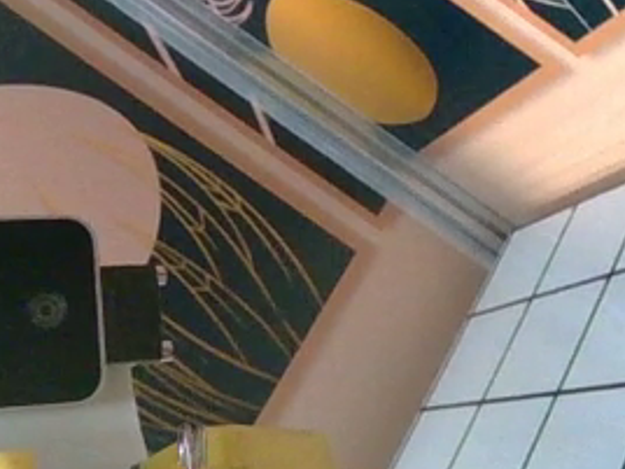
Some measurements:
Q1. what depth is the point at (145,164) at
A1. 87.5 cm

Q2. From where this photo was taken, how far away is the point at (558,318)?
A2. 73.0 cm

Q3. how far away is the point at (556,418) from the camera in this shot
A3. 64.5 cm

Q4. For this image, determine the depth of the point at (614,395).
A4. 60.4 cm

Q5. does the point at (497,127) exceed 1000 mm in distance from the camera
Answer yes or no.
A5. no

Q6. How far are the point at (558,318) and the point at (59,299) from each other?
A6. 58.4 cm

